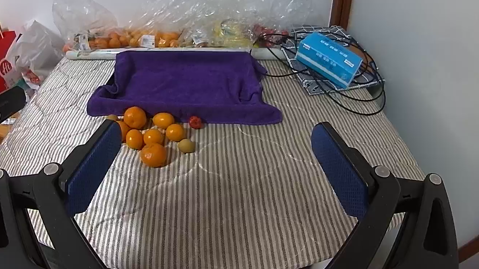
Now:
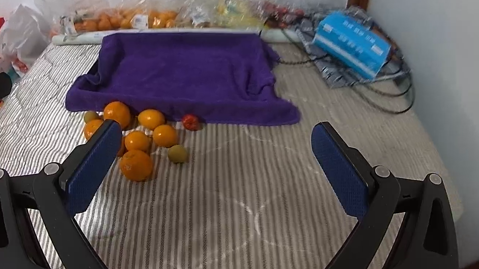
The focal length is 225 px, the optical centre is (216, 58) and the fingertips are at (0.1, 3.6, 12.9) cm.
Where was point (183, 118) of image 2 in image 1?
[189, 119]
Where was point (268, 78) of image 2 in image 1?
[256, 87]
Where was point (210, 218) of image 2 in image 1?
[213, 194]
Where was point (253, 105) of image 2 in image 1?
[244, 108]
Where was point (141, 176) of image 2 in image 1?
[158, 163]
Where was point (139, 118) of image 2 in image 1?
[153, 120]
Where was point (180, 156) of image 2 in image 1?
[188, 148]
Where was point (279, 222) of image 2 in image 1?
[266, 196]
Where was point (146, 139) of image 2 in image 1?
[161, 135]
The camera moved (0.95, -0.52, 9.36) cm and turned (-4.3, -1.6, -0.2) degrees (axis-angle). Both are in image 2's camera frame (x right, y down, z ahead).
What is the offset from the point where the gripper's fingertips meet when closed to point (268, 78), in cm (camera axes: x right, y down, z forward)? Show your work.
Same point in image 1: (256, 87)
Lens distortion: small
With the camera's turn undone = (256, 87) rotated by (4.3, 1.6, 0.2) degrees = (262, 70)
Parallax in y = 70 − 78 = -8 px, too small to triangulate
Estimated depth ≈ 34.6 cm
Right of the camera ≈ 8.2 cm
Down from the camera ≈ 3.2 cm
From the fingertips = (right, down, depth) − fingertips = (8.2, 3.2, 34.6) − (0.1, 3.6, 12.9) = (8.1, -0.4, 21.7) cm
If I closed now, would that point be between the fingertips? no
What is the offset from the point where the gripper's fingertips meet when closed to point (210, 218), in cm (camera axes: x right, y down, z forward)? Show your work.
Same point in image 1: (213, 194)
Lens distortion: too large to triangulate
Estimated depth ≈ 20.8 cm
Right of the camera ≈ -0.8 cm
Down from the camera ≈ 18.4 cm
From the fingertips = (right, down, depth) − fingertips = (-0.8, 18.4, 20.8) − (0.1, 3.6, 12.9) = (-0.9, 14.8, 7.9) cm
If I closed now, would that point be between the fingertips? no
